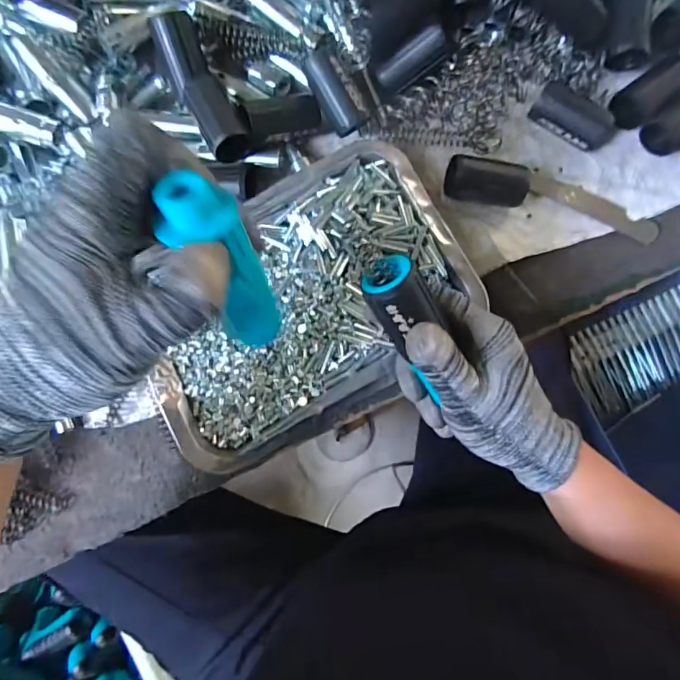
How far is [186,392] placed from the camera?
357 mm

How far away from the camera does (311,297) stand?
363 millimetres

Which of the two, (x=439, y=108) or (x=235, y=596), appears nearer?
(x=439, y=108)

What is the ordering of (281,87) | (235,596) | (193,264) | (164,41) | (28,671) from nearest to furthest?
(193,264)
(164,41)
(281,87)
(235,596)
(28,671)

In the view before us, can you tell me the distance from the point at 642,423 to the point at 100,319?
70.8 cm

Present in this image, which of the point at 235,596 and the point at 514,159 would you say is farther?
the point at 235,596

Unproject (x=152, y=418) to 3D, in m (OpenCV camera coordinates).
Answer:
(-0.150, 0.062, 0.379)

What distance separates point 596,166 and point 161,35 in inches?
14.56

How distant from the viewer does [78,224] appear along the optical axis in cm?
16.5

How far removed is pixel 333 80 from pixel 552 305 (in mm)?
250

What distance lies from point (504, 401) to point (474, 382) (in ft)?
0.071

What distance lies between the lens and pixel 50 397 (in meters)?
0.180

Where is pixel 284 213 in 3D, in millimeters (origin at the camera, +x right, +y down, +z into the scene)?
(-44, -102, 372)

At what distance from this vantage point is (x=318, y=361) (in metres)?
0.359

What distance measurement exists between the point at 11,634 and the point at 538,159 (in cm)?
92.1

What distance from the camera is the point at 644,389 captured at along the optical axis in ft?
2.128

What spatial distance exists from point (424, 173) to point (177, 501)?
335 mm

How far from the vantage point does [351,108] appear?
363 millimetres

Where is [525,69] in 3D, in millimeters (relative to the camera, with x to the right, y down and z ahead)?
(162, -235, 393)

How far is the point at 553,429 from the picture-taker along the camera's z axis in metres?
0.282

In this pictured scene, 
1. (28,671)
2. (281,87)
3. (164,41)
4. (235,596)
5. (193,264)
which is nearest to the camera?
(193,264)

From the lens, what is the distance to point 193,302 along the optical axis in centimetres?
16.5

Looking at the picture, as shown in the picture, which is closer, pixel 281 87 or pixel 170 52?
pixel 170 52
